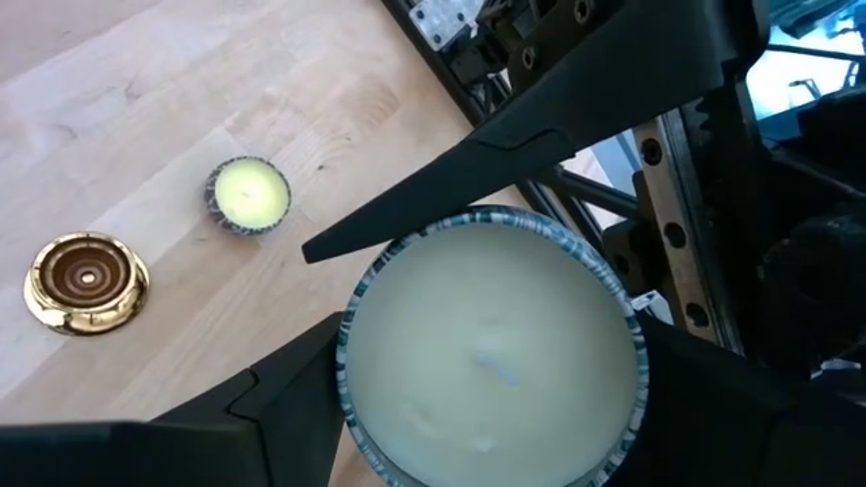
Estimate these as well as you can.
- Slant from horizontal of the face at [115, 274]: 2°
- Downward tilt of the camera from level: 53°
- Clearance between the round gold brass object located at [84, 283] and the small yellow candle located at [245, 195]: 6 centimeters
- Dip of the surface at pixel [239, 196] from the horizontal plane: 15°
